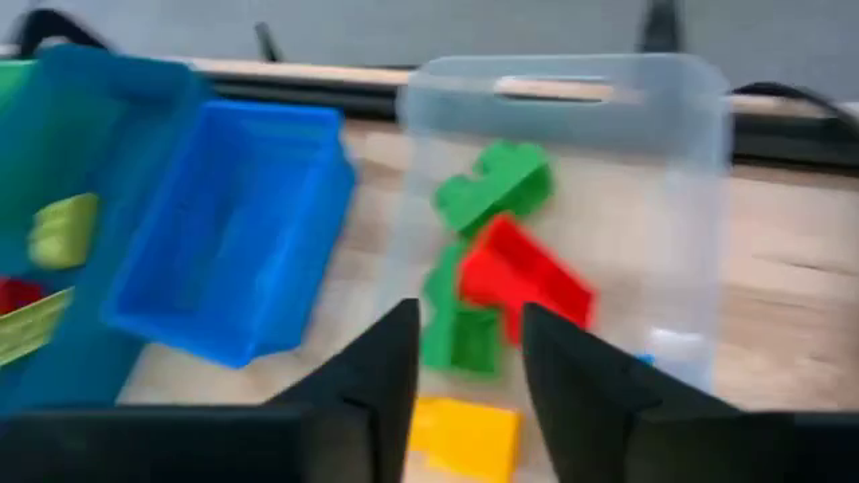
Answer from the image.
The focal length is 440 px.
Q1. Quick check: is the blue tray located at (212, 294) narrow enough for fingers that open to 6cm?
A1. no

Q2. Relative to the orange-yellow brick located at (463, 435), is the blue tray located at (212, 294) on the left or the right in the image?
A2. left

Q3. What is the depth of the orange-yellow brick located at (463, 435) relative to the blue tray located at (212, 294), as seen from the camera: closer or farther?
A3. closer

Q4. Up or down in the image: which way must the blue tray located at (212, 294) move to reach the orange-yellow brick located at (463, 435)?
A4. down

